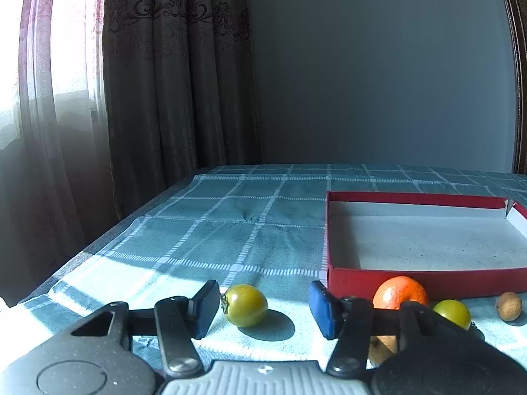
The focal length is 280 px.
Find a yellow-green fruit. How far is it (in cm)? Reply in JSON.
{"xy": [244, 301], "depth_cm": 19.9}
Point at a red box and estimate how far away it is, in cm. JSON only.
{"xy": [372, 230], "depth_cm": 33.6}
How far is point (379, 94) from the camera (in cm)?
107.5
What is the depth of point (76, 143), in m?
0.617
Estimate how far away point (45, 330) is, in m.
0.178
